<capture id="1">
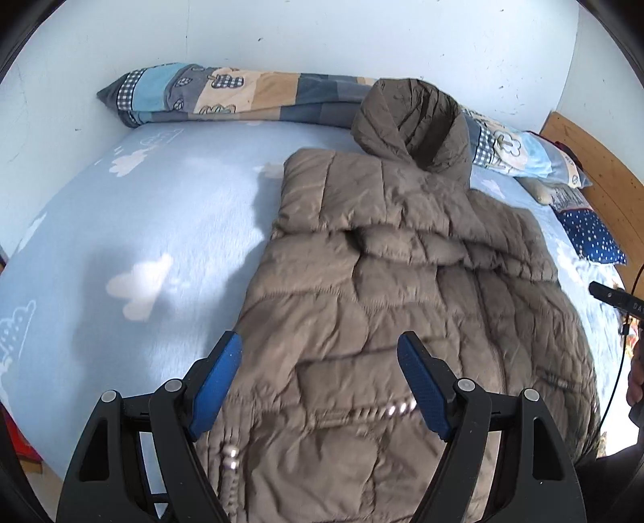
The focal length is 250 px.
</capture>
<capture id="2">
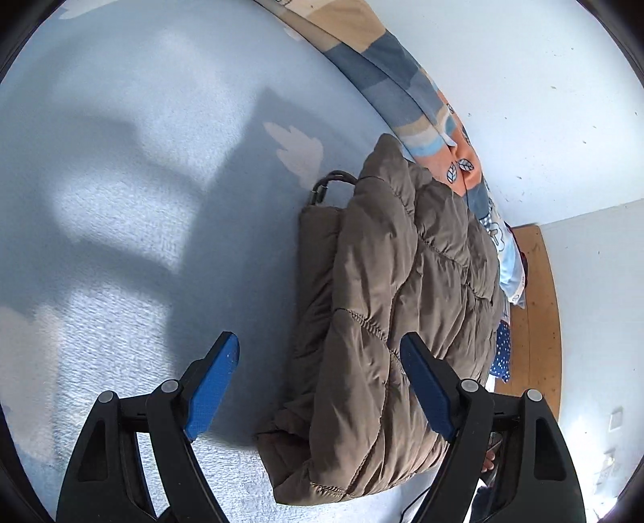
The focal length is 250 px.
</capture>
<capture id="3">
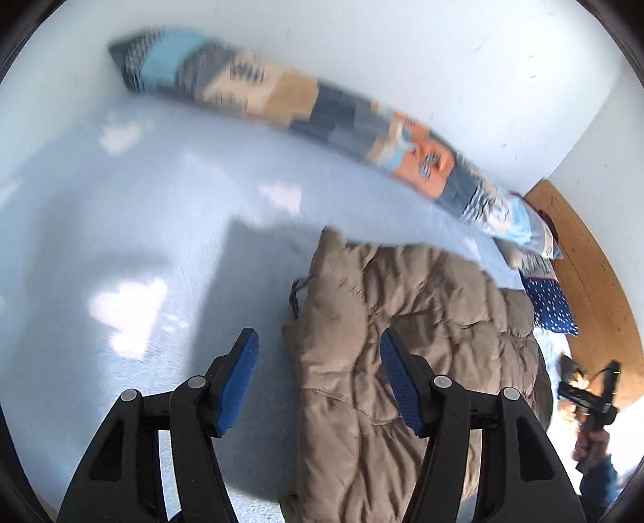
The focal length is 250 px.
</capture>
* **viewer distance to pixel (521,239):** 694 millimeters
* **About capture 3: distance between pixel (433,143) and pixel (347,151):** 305 millimeters
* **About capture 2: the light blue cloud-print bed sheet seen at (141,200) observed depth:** 138 millimeters
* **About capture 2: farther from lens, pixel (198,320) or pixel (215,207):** pixel (215,207)
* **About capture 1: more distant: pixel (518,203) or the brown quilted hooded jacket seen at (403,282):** pixel (518,203)
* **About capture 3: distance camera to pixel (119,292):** 204 millimeters
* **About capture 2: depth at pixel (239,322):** 183 millimeters
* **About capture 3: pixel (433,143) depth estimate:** 646 millimeters
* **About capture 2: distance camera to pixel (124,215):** 128 millimeters
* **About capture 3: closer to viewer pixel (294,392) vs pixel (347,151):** pixel (294,392)
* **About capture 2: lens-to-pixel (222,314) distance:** 175 millimeters
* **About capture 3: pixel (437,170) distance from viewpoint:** 640 millimeters
